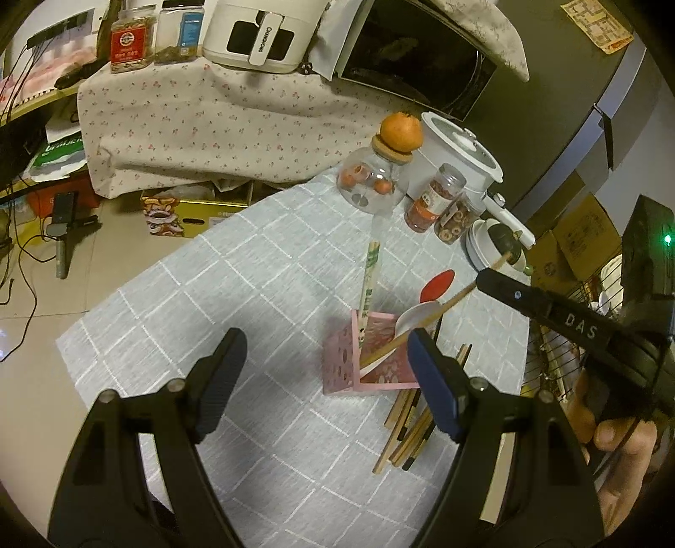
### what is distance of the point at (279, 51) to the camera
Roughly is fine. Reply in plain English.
From the lens, the point at (279, 51) is about 393 millimeters away.

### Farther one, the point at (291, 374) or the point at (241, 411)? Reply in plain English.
From the camera's viewpoint, the farther of the point at (291, 374) and the point at (241, 411) is the point at (291, 374).

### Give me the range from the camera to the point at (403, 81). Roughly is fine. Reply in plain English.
In camera coordinates, the point at (403, 81) has a depth of 479 millimeters.

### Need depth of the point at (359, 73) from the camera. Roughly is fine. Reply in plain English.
The depth of the point at (359, 73) is 439 millimeters.

